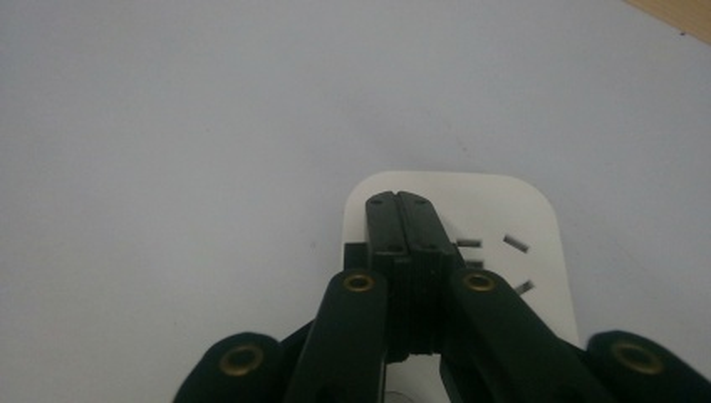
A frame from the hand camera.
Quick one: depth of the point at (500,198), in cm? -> 11.7 centimeters.
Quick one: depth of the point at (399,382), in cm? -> 8.1 centimeters.
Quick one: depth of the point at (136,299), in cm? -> 13.6 centimeters.
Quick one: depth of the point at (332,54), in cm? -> 18.9 centimeters.
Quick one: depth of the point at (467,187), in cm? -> 11.9 centimeters.
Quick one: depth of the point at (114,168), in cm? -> 16.0 centimeters.
